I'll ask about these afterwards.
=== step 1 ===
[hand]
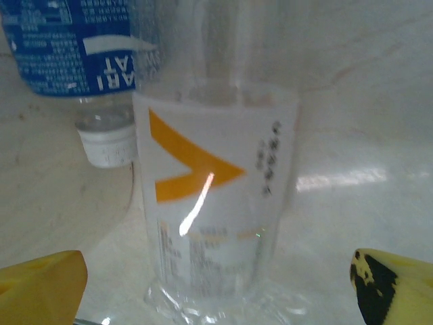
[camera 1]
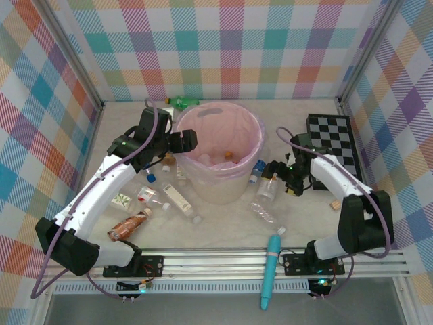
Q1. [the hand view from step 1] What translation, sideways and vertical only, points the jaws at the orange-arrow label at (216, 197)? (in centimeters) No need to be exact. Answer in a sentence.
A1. The planar move that aligns the end effector with the orange-arrow label at (216, 197) is 0cm left and 2cm up.

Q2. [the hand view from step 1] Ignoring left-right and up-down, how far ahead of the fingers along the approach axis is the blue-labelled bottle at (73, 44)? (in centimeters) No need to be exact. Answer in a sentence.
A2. The approach-axis offset between the TCP and the blue-labelled bottle at (73, 44) is 4cm.

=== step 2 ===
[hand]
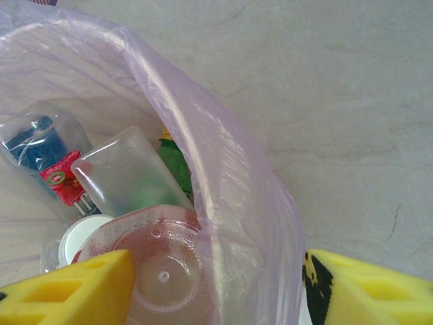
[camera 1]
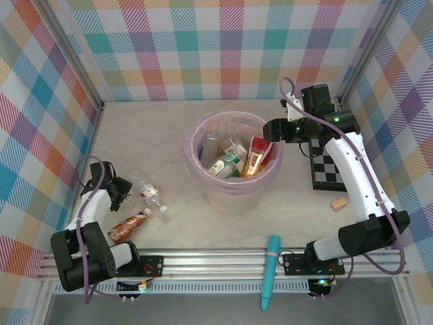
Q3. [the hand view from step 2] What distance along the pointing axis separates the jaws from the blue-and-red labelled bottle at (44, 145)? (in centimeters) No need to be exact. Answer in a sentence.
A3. Along the tool axis, the blue-and-red labelled bottle at (44, 145) sits beyond the tool tip by 13cm.

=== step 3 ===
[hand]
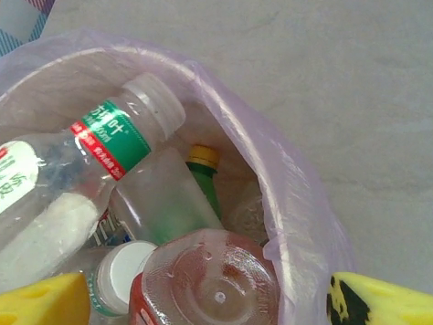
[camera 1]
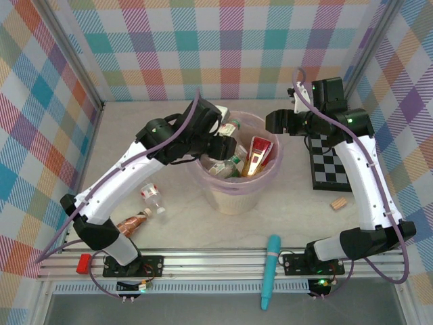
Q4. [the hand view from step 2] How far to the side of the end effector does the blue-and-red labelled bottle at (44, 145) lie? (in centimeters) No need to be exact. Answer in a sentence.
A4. Taken left-right from the claw, the blue-and-red labelled bottle at (44, 145) is located 14cm left.

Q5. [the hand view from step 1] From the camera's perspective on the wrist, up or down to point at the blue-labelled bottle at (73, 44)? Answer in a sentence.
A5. For the fingers to point right at the blue-labelled bottle at (73, 44), the wrist-cam view says move up.

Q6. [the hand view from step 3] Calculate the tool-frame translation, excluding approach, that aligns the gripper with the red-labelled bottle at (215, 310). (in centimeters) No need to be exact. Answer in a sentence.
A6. To line the gripper up with the red-labelled bottle at (215, 310), it should move 0cm right and 5cm down.

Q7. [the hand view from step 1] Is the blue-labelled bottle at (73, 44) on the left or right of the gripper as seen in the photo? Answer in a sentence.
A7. The blue-labelled bottle at (73, 44) lies to the gripper's left.

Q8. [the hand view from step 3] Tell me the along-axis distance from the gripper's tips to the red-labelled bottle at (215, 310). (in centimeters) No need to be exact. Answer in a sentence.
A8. The forward offset of the red-labelled bottle at (215, 310) from the gripper's fingertips along the approach axis is 3cm.

